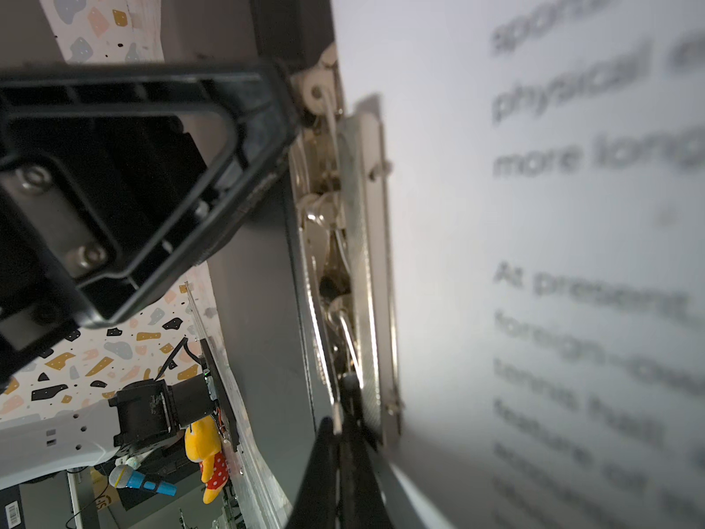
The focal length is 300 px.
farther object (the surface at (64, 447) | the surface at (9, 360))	surface at (64, 447)
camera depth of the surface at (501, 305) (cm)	4.4
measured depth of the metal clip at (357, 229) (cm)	6.4
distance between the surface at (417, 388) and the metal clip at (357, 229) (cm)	3.4
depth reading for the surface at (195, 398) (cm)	45.2
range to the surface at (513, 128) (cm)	3.8
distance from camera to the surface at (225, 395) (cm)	42.5
